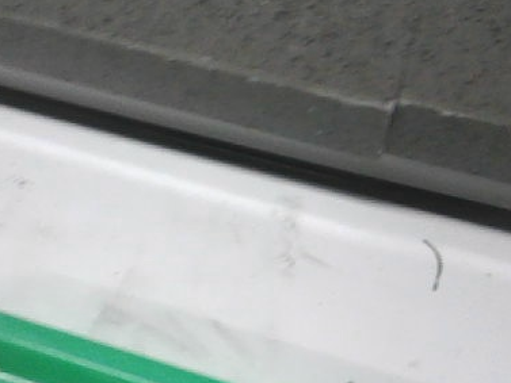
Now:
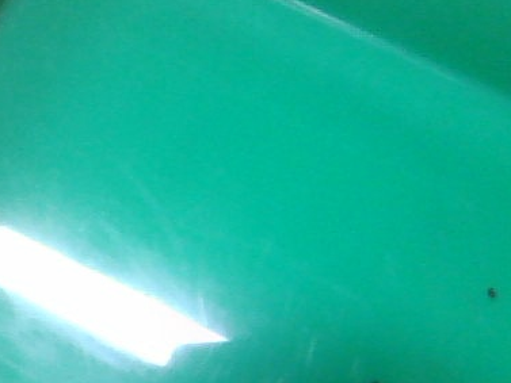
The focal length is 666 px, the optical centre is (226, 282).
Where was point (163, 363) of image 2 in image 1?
out of view
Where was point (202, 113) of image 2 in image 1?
out of view
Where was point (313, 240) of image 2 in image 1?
out of view
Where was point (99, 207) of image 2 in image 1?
out of view
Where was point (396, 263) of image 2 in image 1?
out of view
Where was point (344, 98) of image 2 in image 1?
out of view
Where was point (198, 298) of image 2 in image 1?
out of view
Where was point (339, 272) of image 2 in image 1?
out of view
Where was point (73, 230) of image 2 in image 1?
out of view
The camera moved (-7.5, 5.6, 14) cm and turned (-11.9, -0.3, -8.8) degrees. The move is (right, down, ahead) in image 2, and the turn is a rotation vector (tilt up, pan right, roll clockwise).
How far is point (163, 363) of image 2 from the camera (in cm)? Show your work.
In image 1: out of view, so can't triangulate
Depth by eye: about 17.1 cm
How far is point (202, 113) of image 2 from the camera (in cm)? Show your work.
In image 1: out of view, so can't triangulate
Depth by eye: about 17.9 cm
